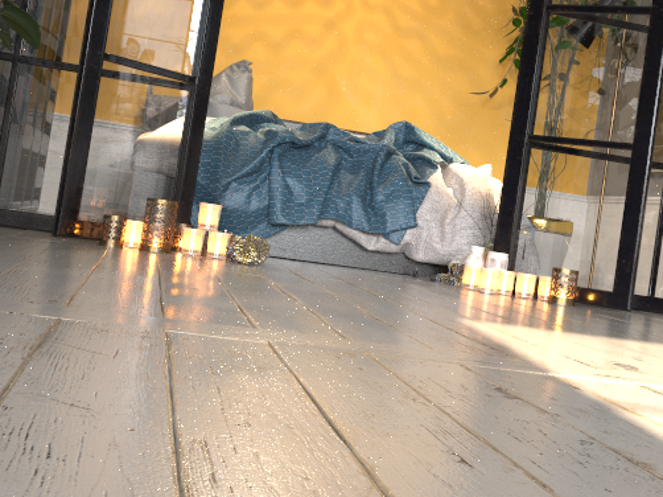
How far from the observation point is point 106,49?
422cm

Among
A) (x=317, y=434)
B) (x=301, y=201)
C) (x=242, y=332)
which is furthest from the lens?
(x=301, y=201)

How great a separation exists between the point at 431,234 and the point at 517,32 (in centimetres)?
287

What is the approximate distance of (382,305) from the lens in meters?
3.06

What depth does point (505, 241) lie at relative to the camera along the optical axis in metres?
4.85

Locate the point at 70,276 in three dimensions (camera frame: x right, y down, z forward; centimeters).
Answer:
(-57, 6, 267)

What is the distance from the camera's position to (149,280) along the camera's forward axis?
286cm

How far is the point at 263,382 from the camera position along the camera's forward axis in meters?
1.43

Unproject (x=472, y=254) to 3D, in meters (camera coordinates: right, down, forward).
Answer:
(0.58, 0.03, 4.82)

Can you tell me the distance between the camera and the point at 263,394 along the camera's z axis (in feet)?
4.41

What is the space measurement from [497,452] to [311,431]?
0.60 feet

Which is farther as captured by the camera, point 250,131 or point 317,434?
point 250,131

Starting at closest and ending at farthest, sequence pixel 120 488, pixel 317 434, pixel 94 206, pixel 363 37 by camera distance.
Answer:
pixel 120 488, pixel 317 434, pixel 94 206, pixel 363 37

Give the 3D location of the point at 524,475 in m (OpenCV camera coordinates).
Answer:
(0.18, 0.21, 1.06)

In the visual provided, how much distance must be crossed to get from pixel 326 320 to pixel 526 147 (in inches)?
104

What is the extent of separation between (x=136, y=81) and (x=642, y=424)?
3.18m

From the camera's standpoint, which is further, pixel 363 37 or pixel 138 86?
pixel 363 37

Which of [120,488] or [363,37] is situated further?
[363,37]

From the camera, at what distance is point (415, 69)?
24.5 ft

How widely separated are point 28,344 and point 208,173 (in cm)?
359

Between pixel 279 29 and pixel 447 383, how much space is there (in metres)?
5.91

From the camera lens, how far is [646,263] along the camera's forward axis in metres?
4.98

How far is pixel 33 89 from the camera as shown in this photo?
15.0 feet
